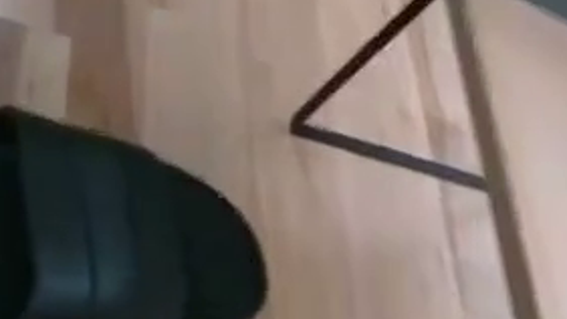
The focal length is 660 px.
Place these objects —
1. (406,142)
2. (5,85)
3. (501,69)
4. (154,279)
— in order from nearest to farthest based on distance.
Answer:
(154,279), (501,69), (5,85), (406,142)

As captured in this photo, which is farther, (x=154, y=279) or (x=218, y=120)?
(x=218, y=120)

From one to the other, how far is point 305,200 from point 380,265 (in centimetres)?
6.2

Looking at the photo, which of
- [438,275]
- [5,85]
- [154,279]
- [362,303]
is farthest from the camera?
[438,275]

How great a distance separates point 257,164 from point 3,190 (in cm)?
16.1

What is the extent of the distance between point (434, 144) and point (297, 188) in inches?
5.68

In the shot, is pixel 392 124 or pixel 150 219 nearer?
pixel 150 219

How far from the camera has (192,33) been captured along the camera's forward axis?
42.1cm

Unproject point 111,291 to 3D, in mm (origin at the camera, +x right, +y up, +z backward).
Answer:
(-66, -50, -243)

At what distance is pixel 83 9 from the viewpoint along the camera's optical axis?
384 mm

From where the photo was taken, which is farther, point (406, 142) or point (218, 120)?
point (406, 142)

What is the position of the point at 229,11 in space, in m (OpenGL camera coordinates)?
(-0.037, 0.098, -0.449)

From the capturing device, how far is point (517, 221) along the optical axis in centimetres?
25.5

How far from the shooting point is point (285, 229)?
0.381 metres

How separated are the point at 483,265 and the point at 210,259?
0.768 ft

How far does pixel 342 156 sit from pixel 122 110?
15.0 centimetres

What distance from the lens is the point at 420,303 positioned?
1.336 feet

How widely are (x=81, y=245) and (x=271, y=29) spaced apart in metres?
0.263

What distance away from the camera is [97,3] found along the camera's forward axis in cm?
39.3

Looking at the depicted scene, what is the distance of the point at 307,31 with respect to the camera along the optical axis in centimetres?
48.3

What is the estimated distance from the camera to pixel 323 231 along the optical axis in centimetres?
39.5

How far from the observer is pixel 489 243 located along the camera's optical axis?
474 millimetres

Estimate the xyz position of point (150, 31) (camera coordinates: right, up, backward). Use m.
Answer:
(-0.081, 0.076, -0.402)
